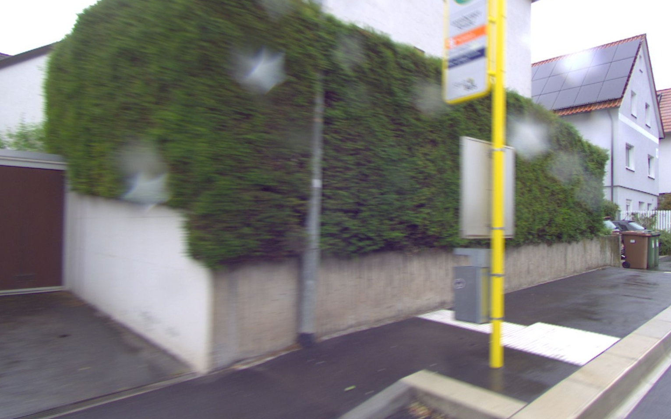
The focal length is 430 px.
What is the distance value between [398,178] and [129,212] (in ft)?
11.0

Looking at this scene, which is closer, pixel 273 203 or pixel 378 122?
pixel 273 203

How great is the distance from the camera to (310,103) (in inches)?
171

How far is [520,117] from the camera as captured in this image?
23.1ft

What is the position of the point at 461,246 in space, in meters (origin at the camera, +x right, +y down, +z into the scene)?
(1.16, 0.32, 3.94)

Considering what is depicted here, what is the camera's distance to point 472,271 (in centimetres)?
662

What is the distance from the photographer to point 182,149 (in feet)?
12.8

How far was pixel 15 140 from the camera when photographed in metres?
10.7

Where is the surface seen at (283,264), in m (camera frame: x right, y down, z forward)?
(-0.52, 0.52, 4.34)

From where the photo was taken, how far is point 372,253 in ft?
16.9

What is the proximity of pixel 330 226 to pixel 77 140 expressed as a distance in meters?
4.40

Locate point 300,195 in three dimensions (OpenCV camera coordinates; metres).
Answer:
(-0.34, -0.14, 4.30)

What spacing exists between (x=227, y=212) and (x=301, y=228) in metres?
0.85

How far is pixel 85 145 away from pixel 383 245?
4403 millimetres

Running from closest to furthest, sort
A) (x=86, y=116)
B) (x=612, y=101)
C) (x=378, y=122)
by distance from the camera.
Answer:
(x=378, y=122), (x=86, y=116), (x=612, y=101)

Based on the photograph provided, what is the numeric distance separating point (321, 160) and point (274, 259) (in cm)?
108

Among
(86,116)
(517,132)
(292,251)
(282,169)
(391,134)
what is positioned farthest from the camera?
(517,132)

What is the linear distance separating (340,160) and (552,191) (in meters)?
5.39

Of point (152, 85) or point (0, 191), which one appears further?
point (0, 191)

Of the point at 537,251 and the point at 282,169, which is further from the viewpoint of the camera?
the point at 537,251

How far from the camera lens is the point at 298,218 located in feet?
15.4

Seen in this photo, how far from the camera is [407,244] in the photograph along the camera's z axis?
5533mm

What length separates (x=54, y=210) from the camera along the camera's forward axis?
7.94m
